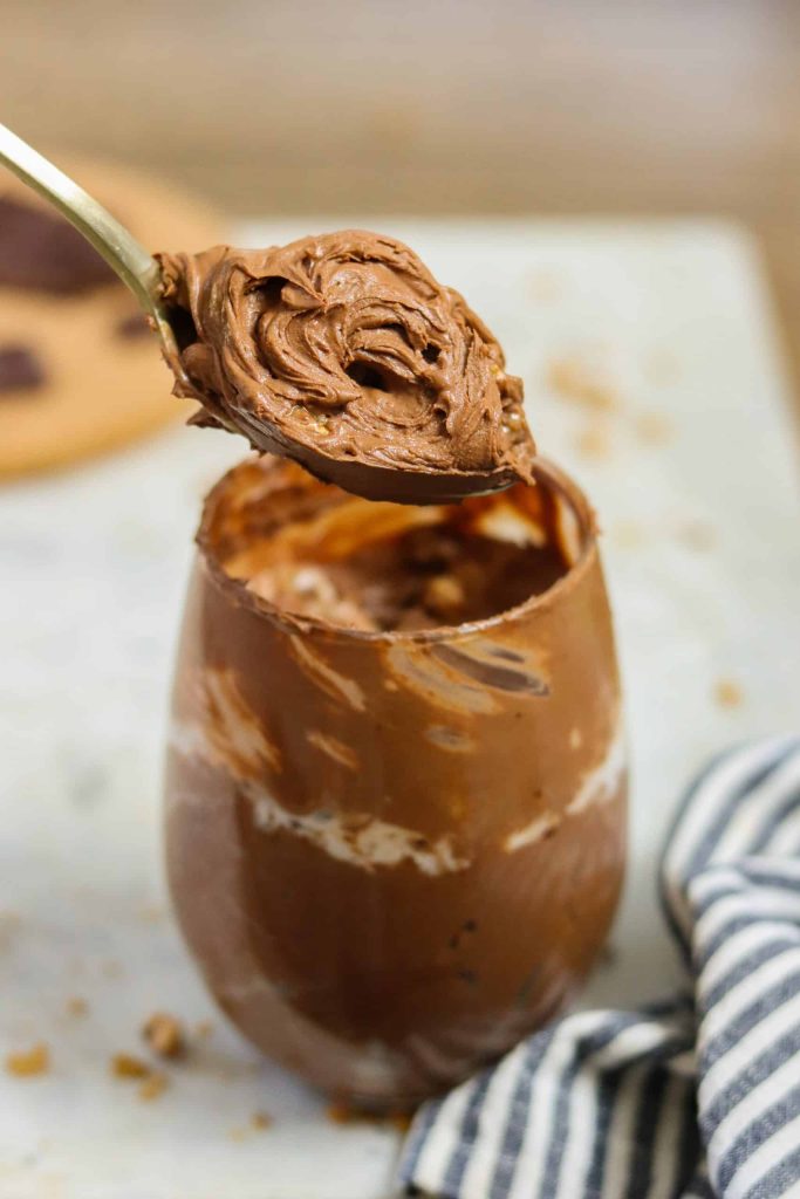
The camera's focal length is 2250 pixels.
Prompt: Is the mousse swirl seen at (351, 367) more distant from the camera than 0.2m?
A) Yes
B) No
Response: A

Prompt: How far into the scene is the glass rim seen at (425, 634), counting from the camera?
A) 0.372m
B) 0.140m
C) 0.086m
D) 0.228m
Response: A

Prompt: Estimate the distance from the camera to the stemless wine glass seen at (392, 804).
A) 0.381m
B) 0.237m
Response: A

